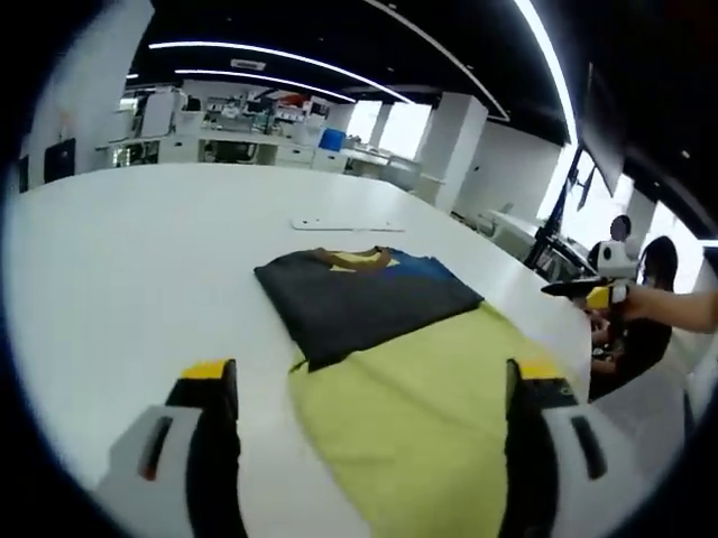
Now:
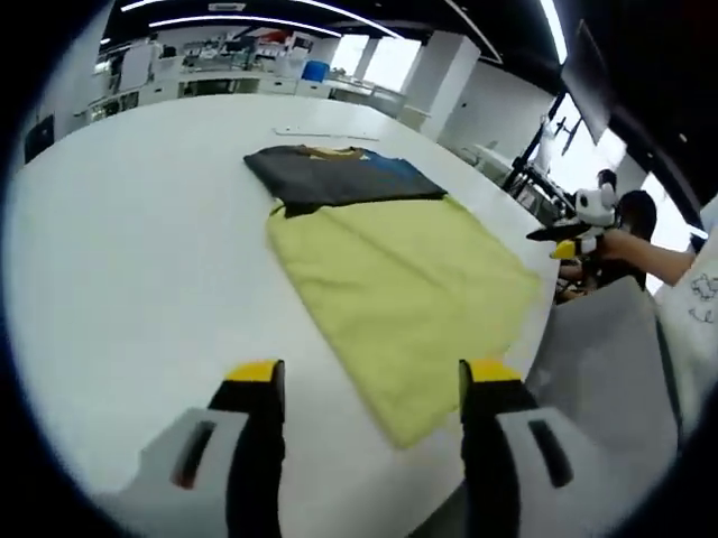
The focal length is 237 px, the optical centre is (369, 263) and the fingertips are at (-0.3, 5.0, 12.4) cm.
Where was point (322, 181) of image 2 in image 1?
[347, 311]
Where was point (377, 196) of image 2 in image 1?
[410, 325]
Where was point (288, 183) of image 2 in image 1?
[309, 320]
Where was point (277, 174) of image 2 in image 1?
[295, 304]
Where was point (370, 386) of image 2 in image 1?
out of view
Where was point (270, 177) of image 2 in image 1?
[287, 309]
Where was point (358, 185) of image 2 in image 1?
[388, 312]
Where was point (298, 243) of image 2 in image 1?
[326, 413]
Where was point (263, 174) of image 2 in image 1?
[278, 300]
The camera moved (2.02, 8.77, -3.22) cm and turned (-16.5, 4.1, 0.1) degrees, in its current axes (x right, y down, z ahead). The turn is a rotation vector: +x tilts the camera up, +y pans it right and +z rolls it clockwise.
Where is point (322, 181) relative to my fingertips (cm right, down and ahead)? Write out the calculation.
Same point in image 1: (347, 311)
Lens distortion: too large to triangulate
Depth by eye ~ 30.3 cm
Right of the camera ~ -6.3 cm
Down from the camera ~ -11.1 cm
From the fingertips = (right, down, depth) - fingertips = (-6.3, -11.1, 30.3) - (-0.3, 5.0, 12.4) = (-6.0, -16.1, 17.9) cm
Between the fingers? no
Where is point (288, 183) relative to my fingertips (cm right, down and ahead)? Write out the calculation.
Same point in image 1: (309, 320)
Lens distortion: too large to triangulate
Depth by eye ~ 26.4 cm
Right of the camera ~ -9.8 cm
Down from the camera ~ -9.7 cm
From the fingertips = (right, down, depth) - fingertips = (-9.8, -9.7, 26.4) - (-0.3, 5.0, 12.4) = (-9.5, -14.7, 14.0) cm
Between the fingers? no
